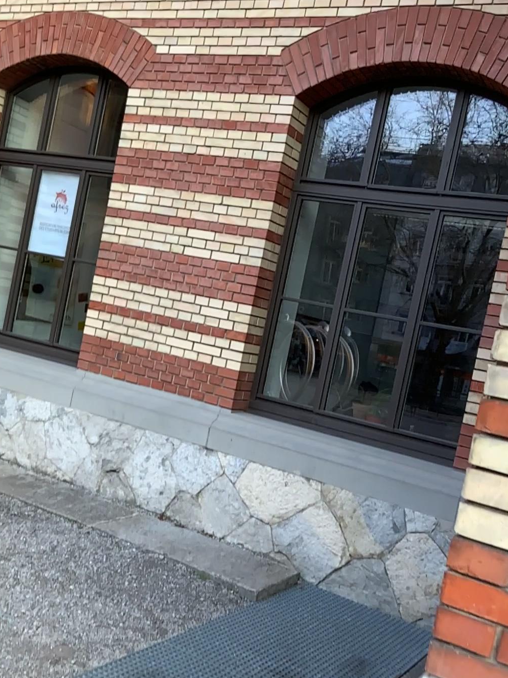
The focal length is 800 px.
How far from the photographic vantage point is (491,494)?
155cm

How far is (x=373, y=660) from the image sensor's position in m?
4.19

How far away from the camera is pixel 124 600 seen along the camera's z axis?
172 inches

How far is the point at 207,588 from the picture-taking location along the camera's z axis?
4.77 metres

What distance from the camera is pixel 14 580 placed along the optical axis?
171 inches

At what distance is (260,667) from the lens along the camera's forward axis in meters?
3.88

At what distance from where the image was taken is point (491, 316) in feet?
5.22

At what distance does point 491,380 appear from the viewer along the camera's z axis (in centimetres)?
156

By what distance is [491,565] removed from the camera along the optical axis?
1.52 metres
